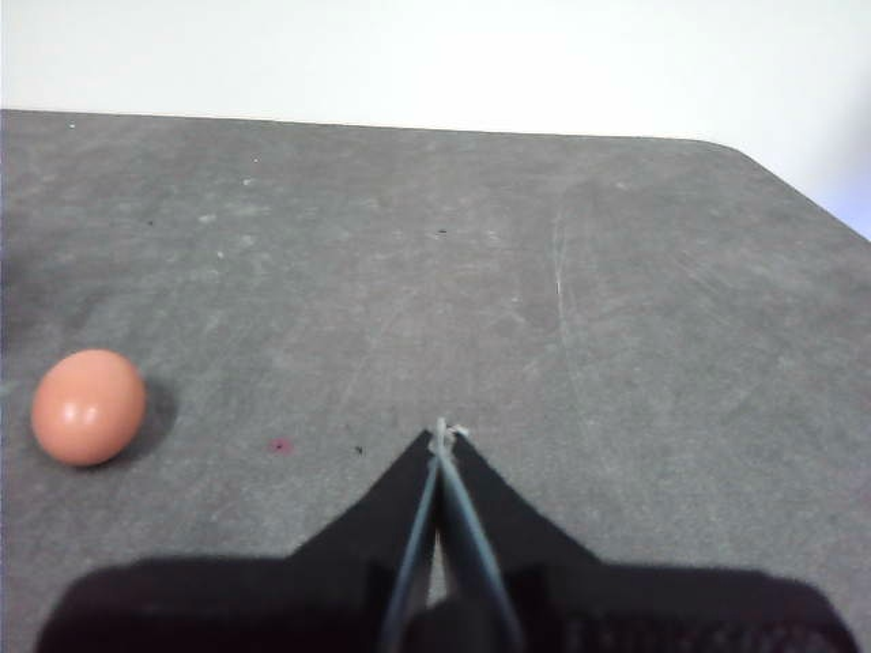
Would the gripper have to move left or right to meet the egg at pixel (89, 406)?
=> left
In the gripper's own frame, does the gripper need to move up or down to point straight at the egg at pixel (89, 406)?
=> down
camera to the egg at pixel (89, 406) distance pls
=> 256 mm
